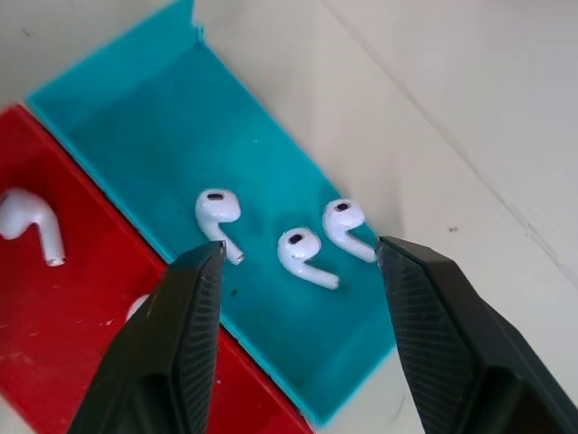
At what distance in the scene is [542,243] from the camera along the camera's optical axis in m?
0.216

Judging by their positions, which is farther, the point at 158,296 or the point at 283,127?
the point at 283,127

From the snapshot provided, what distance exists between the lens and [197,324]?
0.069m

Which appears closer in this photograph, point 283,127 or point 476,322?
point 476,322

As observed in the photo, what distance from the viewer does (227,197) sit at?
0.553ft

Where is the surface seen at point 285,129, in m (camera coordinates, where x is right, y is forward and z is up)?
(-0.002, 0.197, 0.046)

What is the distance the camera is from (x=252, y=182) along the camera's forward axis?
184 mm

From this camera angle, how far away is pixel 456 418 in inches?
2.54

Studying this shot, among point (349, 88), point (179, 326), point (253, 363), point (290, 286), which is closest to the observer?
point (179, 326)

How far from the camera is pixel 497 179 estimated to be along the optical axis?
0.716 feet

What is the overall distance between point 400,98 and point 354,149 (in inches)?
1.72

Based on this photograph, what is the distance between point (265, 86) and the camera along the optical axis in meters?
0.198

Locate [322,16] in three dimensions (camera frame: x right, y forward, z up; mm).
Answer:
(19, 212, 113)

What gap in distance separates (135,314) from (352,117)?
16.9 centimetres

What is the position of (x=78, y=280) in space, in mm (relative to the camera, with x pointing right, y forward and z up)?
(-92, 160, -28)

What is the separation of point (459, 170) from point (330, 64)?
9.4 centimetres

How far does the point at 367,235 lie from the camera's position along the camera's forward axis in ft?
0.634

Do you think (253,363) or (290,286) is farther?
(290,286)

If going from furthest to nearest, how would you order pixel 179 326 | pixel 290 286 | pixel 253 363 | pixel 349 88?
pixel 349 88
pixel 290 286
pixel 253 363
pixel 179 326

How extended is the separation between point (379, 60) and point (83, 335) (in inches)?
8.10

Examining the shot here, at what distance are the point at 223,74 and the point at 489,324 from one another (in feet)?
0.552

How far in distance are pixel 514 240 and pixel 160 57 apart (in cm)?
20.9

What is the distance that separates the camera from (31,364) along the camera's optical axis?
0.151m
